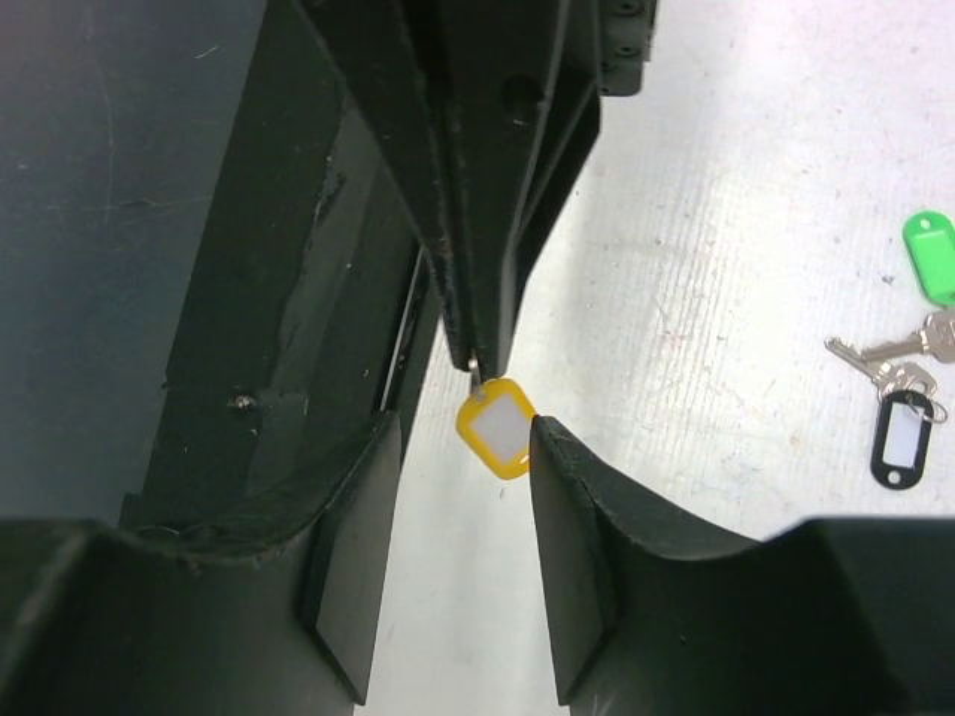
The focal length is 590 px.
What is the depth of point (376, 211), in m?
0.343
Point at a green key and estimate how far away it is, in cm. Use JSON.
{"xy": [927, 231], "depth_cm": 29.0}
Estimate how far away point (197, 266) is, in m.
0.358
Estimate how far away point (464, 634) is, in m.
0.307
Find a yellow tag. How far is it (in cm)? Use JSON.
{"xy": [496, 416], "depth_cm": 16.6}
